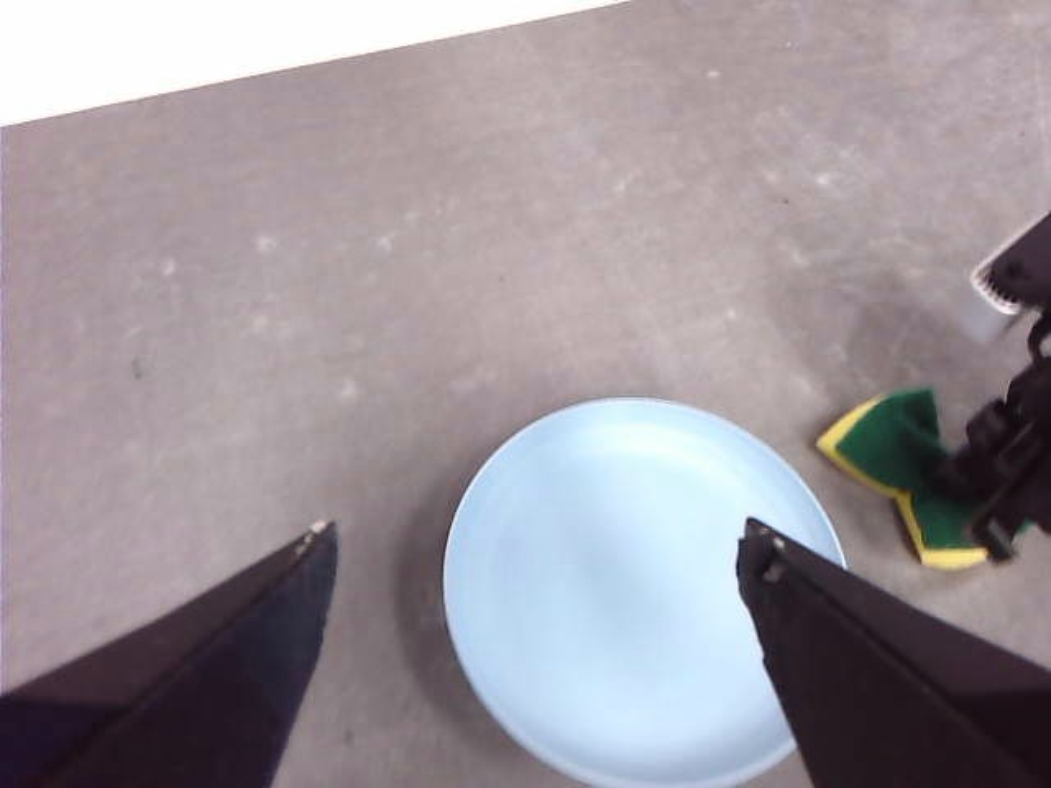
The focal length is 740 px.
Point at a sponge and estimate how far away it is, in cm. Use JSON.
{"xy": [884, 442], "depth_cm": 41.0}
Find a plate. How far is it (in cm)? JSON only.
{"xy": [600, 624], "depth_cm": 37.8}
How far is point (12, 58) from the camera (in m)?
0.552
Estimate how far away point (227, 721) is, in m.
0.092
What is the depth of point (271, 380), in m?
0.465
